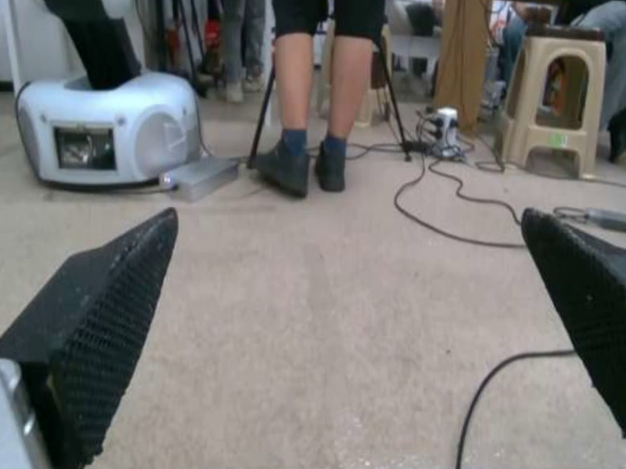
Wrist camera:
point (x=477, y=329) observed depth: 70 cm
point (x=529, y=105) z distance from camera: 138 cm
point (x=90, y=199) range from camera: 98 cm
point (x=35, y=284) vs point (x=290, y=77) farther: point (x=290, y=77)
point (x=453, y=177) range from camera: 132 cm
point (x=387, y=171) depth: 133 cm
